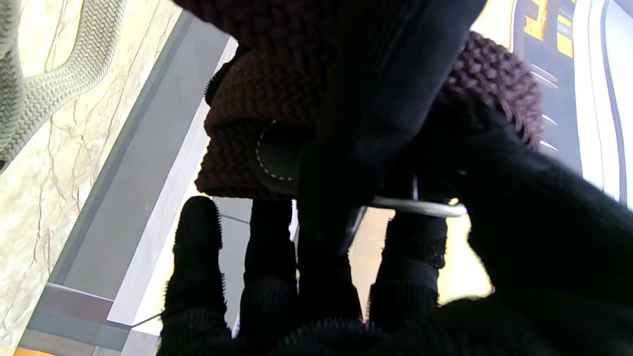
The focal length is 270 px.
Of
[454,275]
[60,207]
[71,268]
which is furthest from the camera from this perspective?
[454,275]

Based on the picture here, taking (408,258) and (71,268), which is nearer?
(408,258)

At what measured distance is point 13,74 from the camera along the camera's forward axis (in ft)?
0.54

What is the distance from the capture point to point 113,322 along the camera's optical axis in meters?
0.34

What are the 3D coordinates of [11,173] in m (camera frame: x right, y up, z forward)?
(-0.262, 0.004, 0.227)

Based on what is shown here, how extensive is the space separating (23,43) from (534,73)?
2.732ft

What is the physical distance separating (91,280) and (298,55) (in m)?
0.43

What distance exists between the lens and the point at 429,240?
0.406ft

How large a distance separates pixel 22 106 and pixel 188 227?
0.17 meters

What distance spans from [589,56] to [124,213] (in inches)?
41.62

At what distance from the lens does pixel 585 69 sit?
2.127 feet

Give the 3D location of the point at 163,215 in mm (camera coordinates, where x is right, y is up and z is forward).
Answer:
(-214, -53, 377)

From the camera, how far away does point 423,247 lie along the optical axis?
0.12 m

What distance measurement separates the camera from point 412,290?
11.1cm

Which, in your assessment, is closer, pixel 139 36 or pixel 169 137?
pixel 139 36

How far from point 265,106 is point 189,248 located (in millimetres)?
68

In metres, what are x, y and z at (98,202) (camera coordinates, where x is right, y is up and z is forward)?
(-0.298, -0.034, 0.366)

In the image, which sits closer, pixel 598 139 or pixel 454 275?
pixel 454 275

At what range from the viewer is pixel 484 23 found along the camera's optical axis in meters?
0.61

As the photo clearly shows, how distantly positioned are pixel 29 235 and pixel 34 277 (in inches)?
2.75

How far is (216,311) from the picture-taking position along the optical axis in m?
0.10

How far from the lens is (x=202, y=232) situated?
0.378 ft

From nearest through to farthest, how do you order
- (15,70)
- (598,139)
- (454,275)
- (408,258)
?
(408,258), (15,70), (454,275), (598,139)
